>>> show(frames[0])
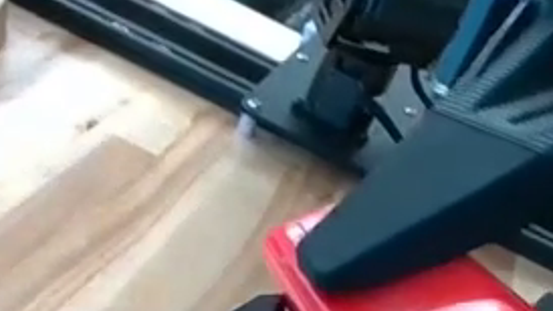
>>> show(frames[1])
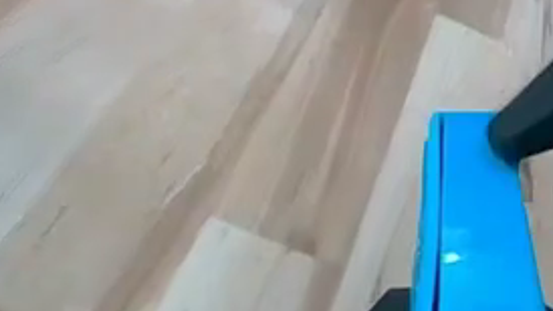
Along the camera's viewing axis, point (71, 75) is nine inches out.
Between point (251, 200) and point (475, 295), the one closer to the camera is point (475, 295).
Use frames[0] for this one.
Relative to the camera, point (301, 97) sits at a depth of twenty inches.
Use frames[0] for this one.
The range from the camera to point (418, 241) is three inches.
